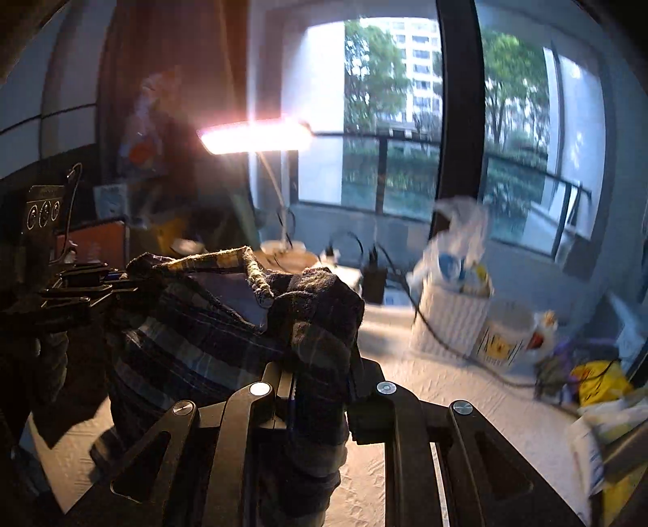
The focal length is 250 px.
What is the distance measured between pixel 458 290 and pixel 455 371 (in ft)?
0.400

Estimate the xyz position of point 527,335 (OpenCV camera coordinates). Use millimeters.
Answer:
(285, 79, 250)

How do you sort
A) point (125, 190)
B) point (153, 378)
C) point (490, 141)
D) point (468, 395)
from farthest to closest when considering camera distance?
1. point (490, 141)
2. point (125, 190)
3. point (468, 395)
4. point (153, 378)

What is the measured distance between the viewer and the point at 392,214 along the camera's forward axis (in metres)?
1.843

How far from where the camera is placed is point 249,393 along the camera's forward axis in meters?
0.072

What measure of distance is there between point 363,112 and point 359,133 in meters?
0.179

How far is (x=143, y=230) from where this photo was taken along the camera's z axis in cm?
40.6

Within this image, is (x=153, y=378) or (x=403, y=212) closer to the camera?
(x=153, y=378)

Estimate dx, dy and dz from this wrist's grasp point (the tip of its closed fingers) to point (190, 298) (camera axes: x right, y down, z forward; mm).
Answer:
(-83, -24, 11)

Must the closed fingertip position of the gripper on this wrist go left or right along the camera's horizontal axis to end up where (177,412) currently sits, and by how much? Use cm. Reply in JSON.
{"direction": "left", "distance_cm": 4.4}

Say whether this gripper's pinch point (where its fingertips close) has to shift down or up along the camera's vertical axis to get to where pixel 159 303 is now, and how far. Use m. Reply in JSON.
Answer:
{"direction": "up", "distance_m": 0.020}

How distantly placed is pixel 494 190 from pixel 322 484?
1998 millimetres

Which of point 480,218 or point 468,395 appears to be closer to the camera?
point 468,395

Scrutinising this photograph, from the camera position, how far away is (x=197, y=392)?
0.379 ft

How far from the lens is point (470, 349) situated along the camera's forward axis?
291 mm

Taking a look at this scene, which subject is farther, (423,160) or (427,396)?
(423,160)

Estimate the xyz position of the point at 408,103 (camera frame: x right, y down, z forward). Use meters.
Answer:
(0.638, -1.281, 1.427)

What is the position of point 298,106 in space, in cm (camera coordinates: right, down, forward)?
(-18.3, -136.6, 164.7)

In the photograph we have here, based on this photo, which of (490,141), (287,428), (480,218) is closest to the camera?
(287,428)

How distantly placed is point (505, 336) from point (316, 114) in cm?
198.8

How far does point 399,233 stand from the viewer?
1.767 m

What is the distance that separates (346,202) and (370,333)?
1757 mm

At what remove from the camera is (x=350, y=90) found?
1525 mm

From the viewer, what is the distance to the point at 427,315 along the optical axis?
30.2 cm

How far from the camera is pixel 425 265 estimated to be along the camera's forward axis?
335mm

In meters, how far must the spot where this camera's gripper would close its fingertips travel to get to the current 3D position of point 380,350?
0.242

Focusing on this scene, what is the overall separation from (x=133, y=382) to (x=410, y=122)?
198.5 cm
